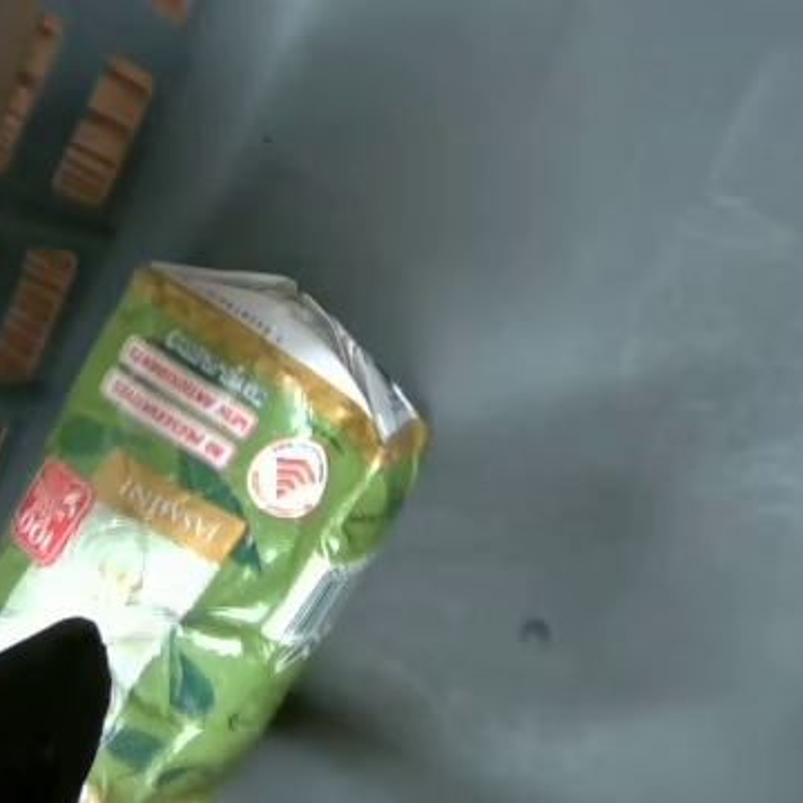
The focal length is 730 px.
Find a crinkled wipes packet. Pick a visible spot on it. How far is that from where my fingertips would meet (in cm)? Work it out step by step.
Where the fingertips would meet: pixel (468, 660), depth ≈ 9.5 cm
Crinkled wipes packet: pixel (221, 480), depth ≈ 11.9 cm
Ahead = object depth − fingertip depth = 11.9 − 9.5 = 2.4 cm
Right of the fingertips ≈ -4.1 cm
Down from the fingertips ≈ -2.1 cm
Total distance = √(ahead² + right² + down²) = √(2.4² + (-4.1)² + (-2.1)²) = 5.2 cm
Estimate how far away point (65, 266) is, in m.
0.131
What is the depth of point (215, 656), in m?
0.125
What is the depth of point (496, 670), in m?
0.161
